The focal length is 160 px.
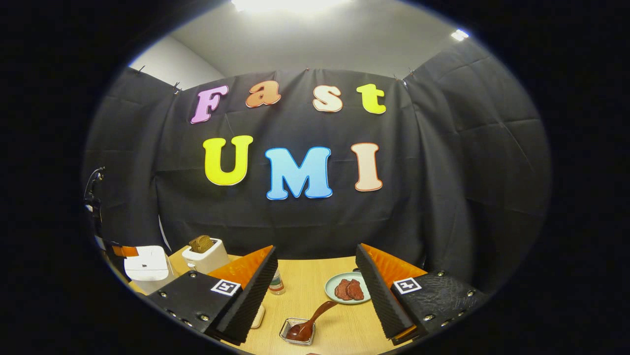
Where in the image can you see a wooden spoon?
(313, 319)

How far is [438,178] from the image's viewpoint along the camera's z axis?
63.5 cm

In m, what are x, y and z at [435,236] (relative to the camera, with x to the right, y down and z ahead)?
(0.602, 0.325, 0.579)

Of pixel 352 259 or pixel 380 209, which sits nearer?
pixel 352 259

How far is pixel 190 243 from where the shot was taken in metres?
0.428

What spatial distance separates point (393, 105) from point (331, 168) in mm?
679

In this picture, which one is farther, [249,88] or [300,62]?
[300,62]

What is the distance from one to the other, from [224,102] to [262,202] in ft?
2.557

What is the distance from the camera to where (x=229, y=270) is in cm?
8.4

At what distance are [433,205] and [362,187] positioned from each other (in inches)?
16.11

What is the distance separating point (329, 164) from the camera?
32.27 inches

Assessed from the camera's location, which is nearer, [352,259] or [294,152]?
[352,259]

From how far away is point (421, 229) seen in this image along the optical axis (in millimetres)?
697

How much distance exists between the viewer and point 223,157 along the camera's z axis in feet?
2.558

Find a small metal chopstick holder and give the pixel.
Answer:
[286, 328]

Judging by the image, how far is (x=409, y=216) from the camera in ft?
2.575

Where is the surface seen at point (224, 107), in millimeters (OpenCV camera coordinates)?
(-591, -530, 790)

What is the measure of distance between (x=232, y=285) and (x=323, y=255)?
0.840m

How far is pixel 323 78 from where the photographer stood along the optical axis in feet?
2.849
